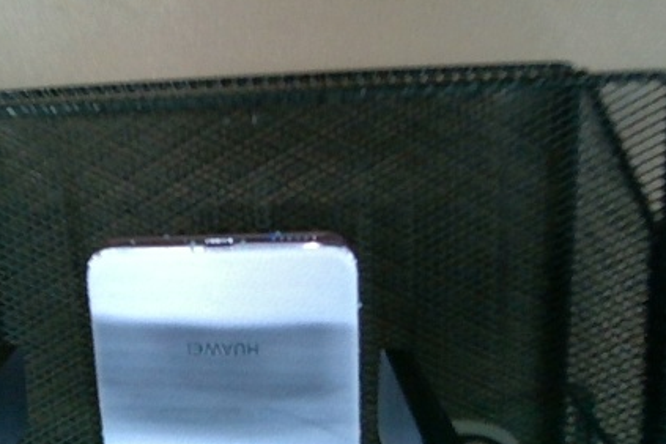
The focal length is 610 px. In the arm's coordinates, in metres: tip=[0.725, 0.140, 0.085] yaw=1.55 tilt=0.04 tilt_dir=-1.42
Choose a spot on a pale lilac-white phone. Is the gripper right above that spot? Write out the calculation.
Pale lilac-white phone: pixel (221, 392)
Spot straight below the gripper: (208, 360)
Offset right in the image ~ 0.003 m
Offset up in the image ~ -0.009 m
Image right, in the arm's axes = (cos(yaw), sin(yaw)) = (cos(1.55), sin(1.55)) = (0.021, 1.000)
Image up, in the arm's axes = (-sin(yaw), cos(yaw)) = (-1.000, 0.021)
Move = offset right * image right + offset up * image up = 0.003 * (0.021, 1.000) + (-0.009) * (-1.000, 0.021) = (0.009, 0.003) m
Goal = tip + move = (0.725, 0.140) + (0.009, 0.003) = (0.734, 0.143) m
Length of the move = sqrt(0.009**2 + 0.003**2) = 0.009 m
Lined up (within 0.02 m)? 0.009 < 0.02, so yes
